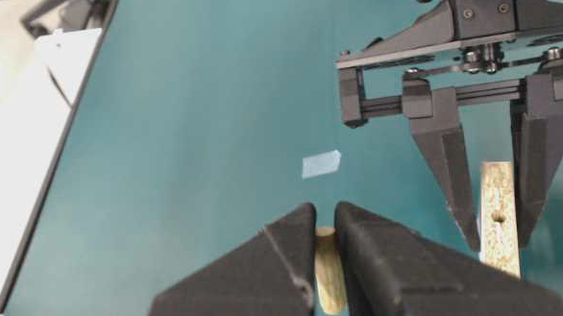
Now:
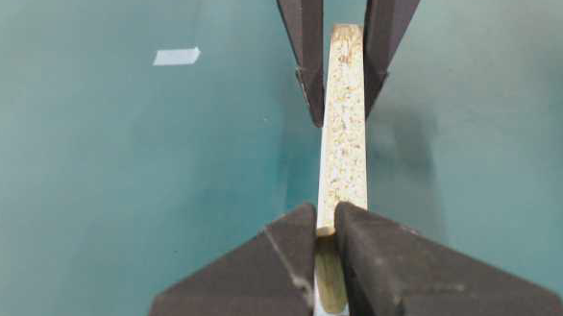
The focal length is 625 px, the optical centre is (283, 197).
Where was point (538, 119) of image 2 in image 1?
out of view
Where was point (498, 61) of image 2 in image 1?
out of view
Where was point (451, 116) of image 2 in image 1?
out of view
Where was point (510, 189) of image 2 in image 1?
out of view
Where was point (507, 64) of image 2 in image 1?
out of view
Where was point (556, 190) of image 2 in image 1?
out of view
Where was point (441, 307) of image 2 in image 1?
on the gripper
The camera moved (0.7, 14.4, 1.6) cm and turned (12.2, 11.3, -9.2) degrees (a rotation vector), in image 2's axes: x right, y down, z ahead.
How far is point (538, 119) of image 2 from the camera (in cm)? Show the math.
Same point in image 1: out of view, so can't triangulate
Depth ≈ 31.7 cm
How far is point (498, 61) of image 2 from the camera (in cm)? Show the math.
Same point in image 1: out of view, so can't triangulate
Depth ≈ 36.8 cm
